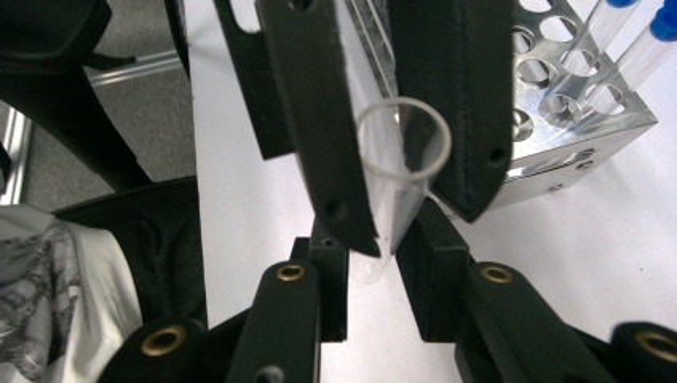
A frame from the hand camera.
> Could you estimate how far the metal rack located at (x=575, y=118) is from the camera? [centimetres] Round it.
~16 cm
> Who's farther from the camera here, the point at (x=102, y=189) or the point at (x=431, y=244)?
the point at (x=102, y=189)
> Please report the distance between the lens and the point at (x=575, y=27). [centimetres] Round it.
~18 cm
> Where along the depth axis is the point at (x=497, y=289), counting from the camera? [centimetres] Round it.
~6 cm
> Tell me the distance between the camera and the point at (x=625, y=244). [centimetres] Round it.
~21 cm
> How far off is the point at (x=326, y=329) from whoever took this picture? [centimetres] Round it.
~8 cm
